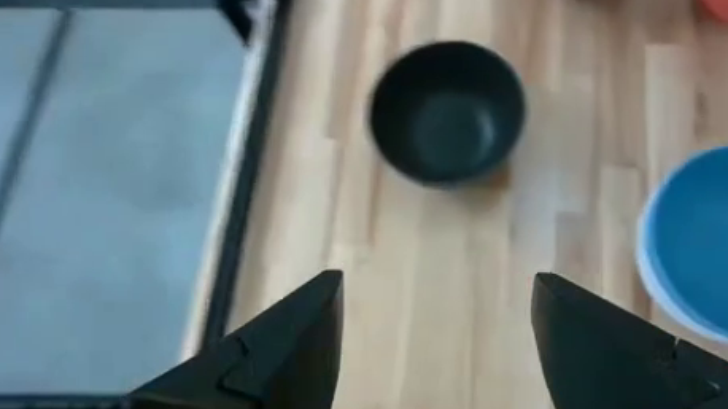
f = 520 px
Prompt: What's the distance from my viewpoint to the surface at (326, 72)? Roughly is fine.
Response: 60 centimetres

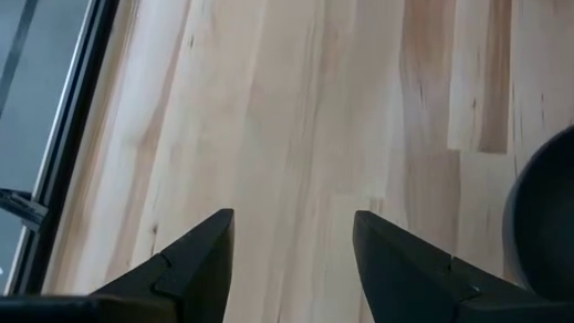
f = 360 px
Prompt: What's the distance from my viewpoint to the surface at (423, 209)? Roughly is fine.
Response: 29 centimetres

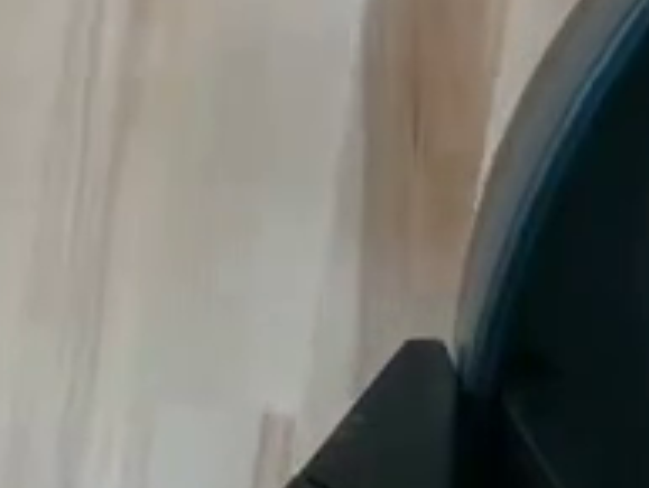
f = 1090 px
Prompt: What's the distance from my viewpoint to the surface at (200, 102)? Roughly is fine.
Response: 33 centimetres

